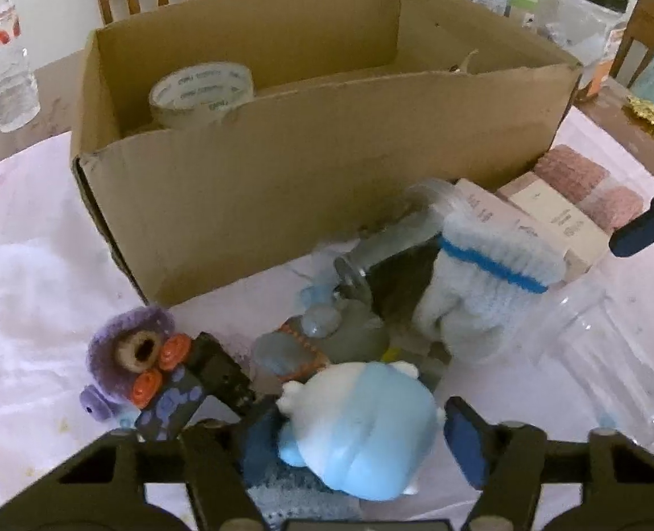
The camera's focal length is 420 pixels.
distance from camera to pixel (x=235, y=225)?
=> about 20.1 centimetres
distance from camera to pixel (x=280, y=403)?
=> about 13.1 centimetres
distance from camera to pixel (x=124, y=210)?
=> about 16.5 centimetres
